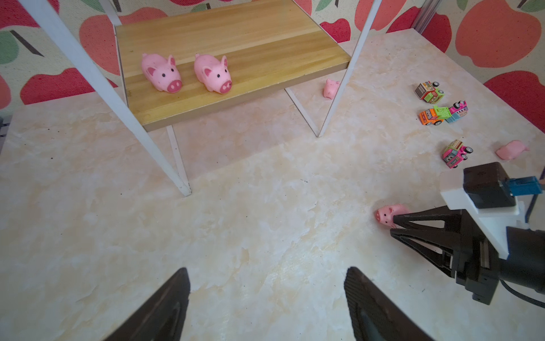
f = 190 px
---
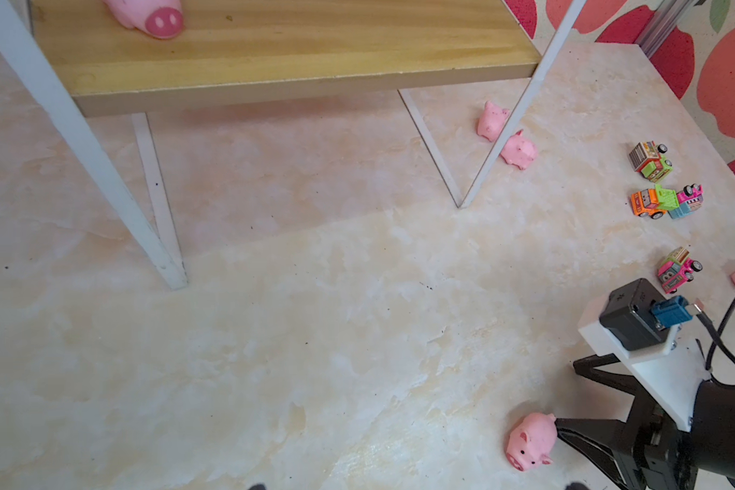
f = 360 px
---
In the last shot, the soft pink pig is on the right.
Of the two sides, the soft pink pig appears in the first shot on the left.
